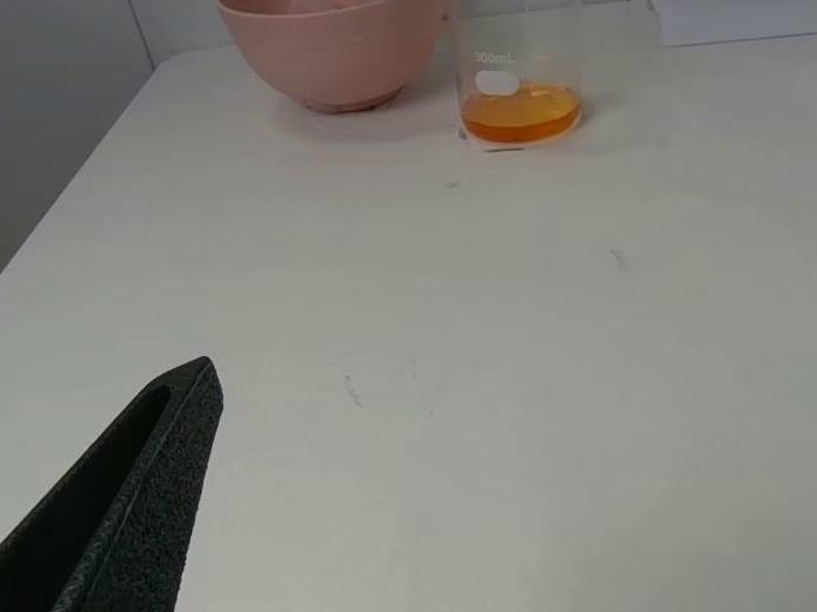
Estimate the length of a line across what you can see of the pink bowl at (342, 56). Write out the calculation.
True size ≈ 12.2 cm
Edge pixels: (237, 44), (435, 44)
Apparent size = 435 − 237 = 198 px
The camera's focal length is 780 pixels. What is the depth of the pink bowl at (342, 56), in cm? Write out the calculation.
Depth = focal length × true size ÷ apparent size = 780 × 12.2 ÷ 198 = 48.1 cm
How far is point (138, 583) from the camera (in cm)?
8.8
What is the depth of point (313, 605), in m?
0.248
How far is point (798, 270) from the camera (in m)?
0.341
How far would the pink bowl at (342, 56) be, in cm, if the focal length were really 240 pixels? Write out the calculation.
Depth = focal length × true size ÷ apparent size = 240 × 12.2 ÷ 198 = 14.8 cm
